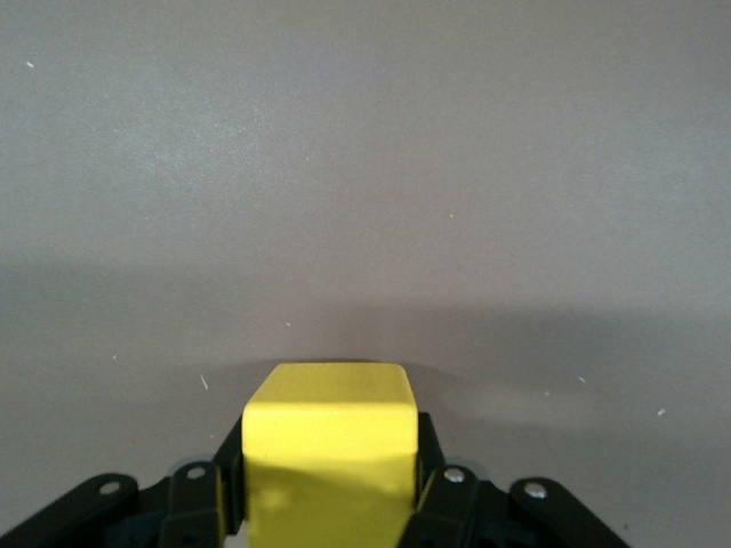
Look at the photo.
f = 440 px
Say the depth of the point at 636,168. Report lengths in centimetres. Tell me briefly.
Approximately 17.2 centimetres.
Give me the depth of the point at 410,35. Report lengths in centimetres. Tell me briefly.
Depth: 16.8 centimetres.
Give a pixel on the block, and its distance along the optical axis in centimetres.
331,429, 12.5 centimetres
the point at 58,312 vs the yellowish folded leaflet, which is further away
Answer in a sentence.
I can't tell, because I don't see any yellowish folded leaflet.
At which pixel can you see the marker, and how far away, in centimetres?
I can't answer that: there isn't a marker in the photo.
